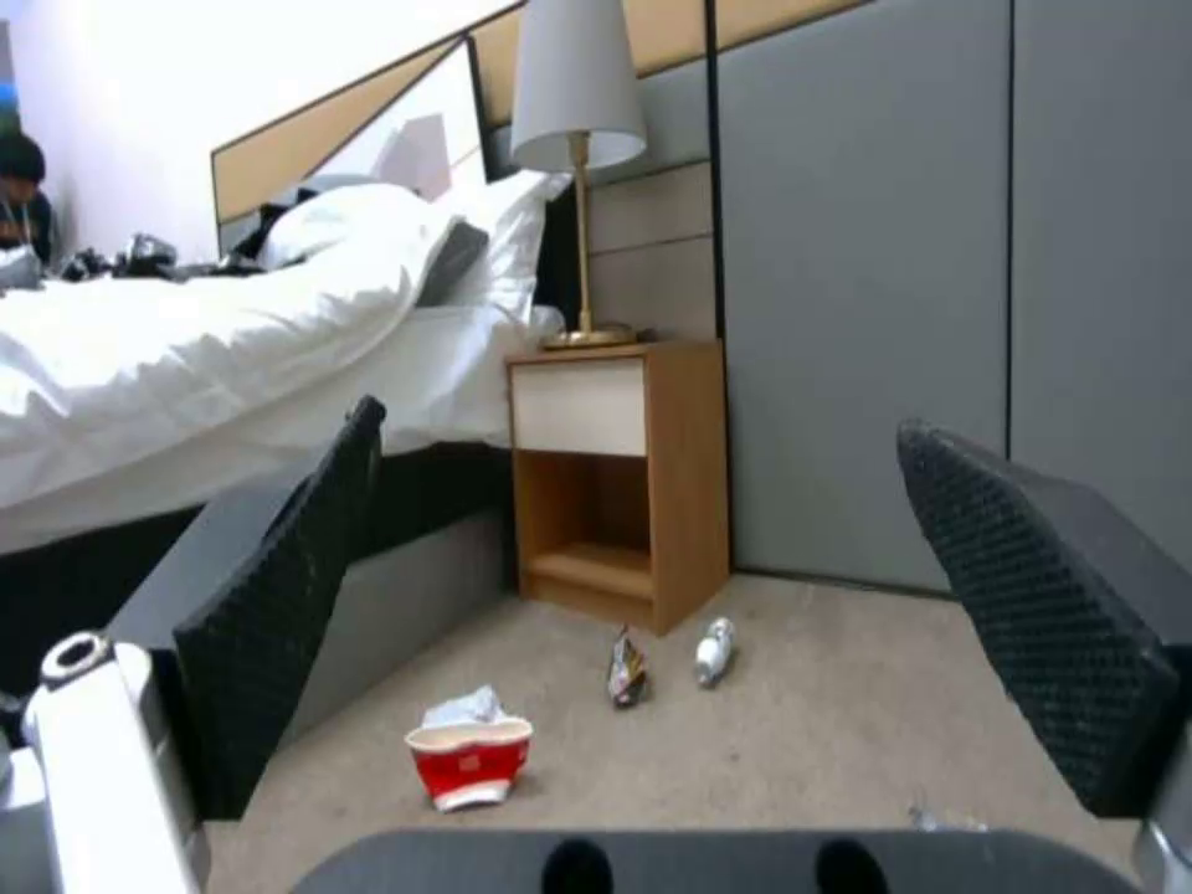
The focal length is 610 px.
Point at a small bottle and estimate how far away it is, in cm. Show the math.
Location: (713, 652)
Edges: (699, 682), (730, 621)
Span in pixels = √((730 - 699)² + (682 - 621)²) = 68 px
Physical span ≈ 10.8 cm
Depth = focal length · physical span / span in pixels = 610 · 10.8 / 68 = 96.9 cm
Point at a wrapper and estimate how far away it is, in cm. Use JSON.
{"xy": [627, 668], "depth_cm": 99.9}
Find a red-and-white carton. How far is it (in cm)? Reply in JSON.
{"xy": [471, 763], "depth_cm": 78.0}
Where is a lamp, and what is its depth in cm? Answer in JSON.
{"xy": [579, 150], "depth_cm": 135.3}
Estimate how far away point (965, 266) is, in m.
1.143
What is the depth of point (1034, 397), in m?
1.108
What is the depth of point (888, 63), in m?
1.175
